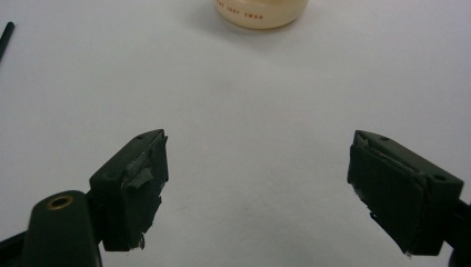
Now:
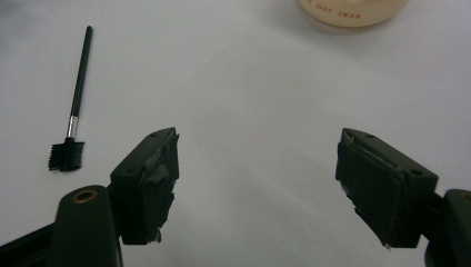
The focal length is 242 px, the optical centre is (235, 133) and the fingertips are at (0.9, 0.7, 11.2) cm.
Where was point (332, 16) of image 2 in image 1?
[242, 18]
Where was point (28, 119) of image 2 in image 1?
out of view
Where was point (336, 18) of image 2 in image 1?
[247, 20]
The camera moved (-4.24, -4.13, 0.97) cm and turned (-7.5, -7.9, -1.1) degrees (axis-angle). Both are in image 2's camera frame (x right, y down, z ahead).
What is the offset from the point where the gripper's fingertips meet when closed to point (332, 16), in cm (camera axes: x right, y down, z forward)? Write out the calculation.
In image 1: (242, 18)
Lens distortion: small
Corrected for the turn = (242, 18) rotated by (7.5, 7.9, 1.1) degrees = (280, -25)
Parallax in x = 280 - 332 = -52 px
Pixels from centre = 280 - 235 = 45 px
Depth = (focal length * move right - pixels from centre * move ahead) / parallax = (242 * (-4.24) - 45 * 0.97) / (-52) = (-1026.08 - 43.65) / (-52) = -1069.73 / (-52) = 20.6 cm
Right of the camera = (x - centre x) * depth / focal length = (332 - 235) * 20.6 / 242 = 8.3 cm
Down from the camera = (y - centre y) * depth / focal length = (16 - 133) * 20.6 / 242 = -10.0 cm
Offset = (right, down, depth) - fingertips = (8.3, -10.0, 20.6) - (0.9, 0.7, 11.2) = (7.4, -10.7, 9.4) cm
If I closed now, would that point be between the fingertips? no
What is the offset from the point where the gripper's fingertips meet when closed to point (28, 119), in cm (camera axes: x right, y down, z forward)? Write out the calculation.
In image 1: out of view, so can't triangulate
Depth by eye ≈ 22.3 cm
Right of the camera = (x - centre x) * depth / focal length = (28 - 235) * 22.3 / 242 = -19.1 cm
Down from the camera = (y - centre y) * depth / focal length = (119 - 133) * 22.3 / 242 = -1.3 cm
Offset = (right, down, depth) - fingertips = (-19.1, -1.3, 22.3) - (0.9, 0.7, 11.2) = (-20.0, -2.0, 11.1) cm
If I closed now, would that point be between the fingertips? no
